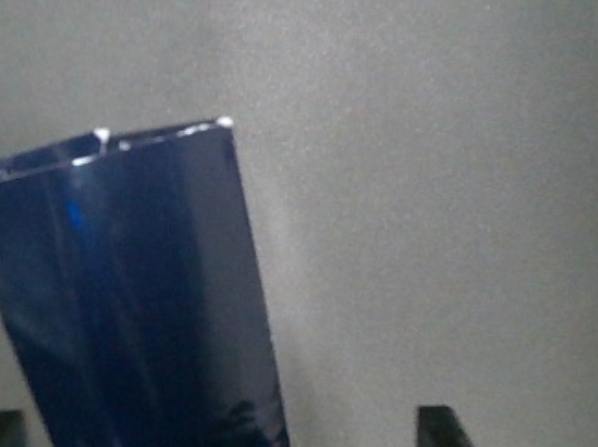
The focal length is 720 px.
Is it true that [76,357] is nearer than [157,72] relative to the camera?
Yes

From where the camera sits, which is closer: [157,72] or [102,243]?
[102,243]

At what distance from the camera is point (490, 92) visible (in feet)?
0.841

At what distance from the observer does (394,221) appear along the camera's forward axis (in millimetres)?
255

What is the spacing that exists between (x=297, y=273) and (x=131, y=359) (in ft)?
0.392

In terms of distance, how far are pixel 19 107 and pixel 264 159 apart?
0.082 metres

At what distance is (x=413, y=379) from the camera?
0.263m

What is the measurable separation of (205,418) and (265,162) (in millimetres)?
117

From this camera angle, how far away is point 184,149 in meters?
0.139

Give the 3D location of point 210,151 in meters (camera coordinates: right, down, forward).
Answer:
(-0.019, -0.015, 0.148)

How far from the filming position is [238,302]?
0.493ft

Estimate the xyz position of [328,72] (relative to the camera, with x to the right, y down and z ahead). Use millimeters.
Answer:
(10, -52, 244)

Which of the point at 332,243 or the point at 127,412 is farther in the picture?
the point at 332,243

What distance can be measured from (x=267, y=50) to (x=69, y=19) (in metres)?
0.066

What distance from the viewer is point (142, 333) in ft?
0.442

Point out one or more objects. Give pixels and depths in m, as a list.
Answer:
- cookie box (144, 343): 0.135 m

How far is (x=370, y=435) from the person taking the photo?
0.261 meters

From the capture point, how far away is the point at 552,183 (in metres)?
0.265
